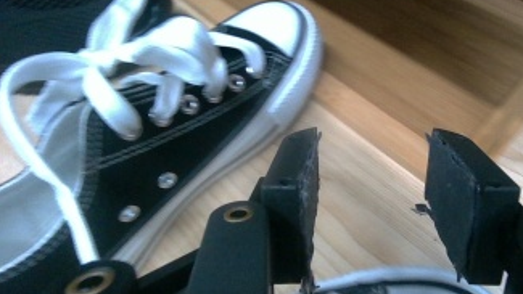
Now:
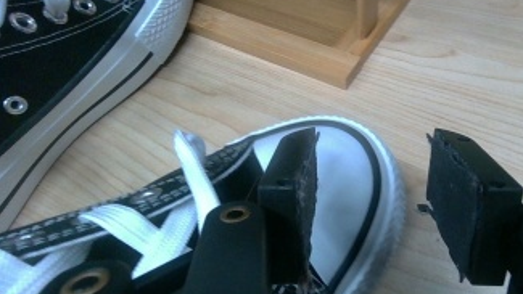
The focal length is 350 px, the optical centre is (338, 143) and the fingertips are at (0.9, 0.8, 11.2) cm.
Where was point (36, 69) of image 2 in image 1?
[188, 147]
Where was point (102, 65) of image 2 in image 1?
[237, 138]
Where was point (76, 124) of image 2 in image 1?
[202, 186]
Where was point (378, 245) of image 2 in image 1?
out of view
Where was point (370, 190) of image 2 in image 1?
out of view
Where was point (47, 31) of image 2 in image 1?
[203, 110]
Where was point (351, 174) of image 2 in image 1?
out of view
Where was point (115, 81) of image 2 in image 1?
[242, 150]
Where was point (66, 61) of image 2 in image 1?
[210, 137]
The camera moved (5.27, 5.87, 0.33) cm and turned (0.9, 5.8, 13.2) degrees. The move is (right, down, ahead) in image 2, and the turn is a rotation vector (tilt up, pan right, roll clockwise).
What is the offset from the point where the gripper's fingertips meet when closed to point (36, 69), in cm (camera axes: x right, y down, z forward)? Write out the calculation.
Match in image 1: (188, 147)
Lens distortion: small
With the camera's turn undone = (188, 147) rotated by (-0.9, -5.8, -13.2) degrees = (150, 193)
Parallax in y = 193 − 69 = 124 px
Pixels from centre = 193 − 143 = 50 px
Depth = (focal length × move down − pixels from centre × move ahead) ÷ parallax = (350 × 5.87 − 50 × 0.33) ÷ 124 = (2054.5 − 16.5) ÷ 124 = 2038 ÷ 124 = 16.4 cm
Right of the camera ≈ -14.3 cm
Down from the camera ≈ -3.5 cm
From the fingertips = (right, down, depth) − fingertips = (-14.3, -3.5, 16.4) − (0.9, 0.8, 11.2) = (-15.2, -4.3, 5.2) cm
If I closed now, would that point be between the fingertips? no
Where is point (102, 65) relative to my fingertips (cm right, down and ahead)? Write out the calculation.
Match in image 1: (237, 138)
Lens distortion: small
With the camera's turn undone = (237, 138) rotated by (-0.9, -5.8, -13.2) degrees = (200, 172)
Parallax in y = 172 − 65 = 107 px
Pixels from centre = 172 − 143 = 29 px
Depth = (focal length × move down − pixels from centre × move ahead) ÷ parallax = (350 × 5.87 − 29 × 0.33) ÷ 107 = (2054.5 − 9.57) ÷ 107 = 2044.93 ÷ 107 = 19.1 cm
Right of the camera = (x − centre x) × depth ÷ focal length = (102 − 338) × 19.1 ÷ 350 = -12.9 cm
Down from the camera = (y − centre y) × depth ÷ focal length = (65 − 143) × 19.1 ÷ 350 = -4.3 cm
From the fingertips = (right, down, depth) − fingertips = (-12.9, -4.3, 19.1) − (0.9, 0.8, 11.2) = (-13.8, -5.1, 7.9) cm
If I closed now, would that point be between the fingertips? no
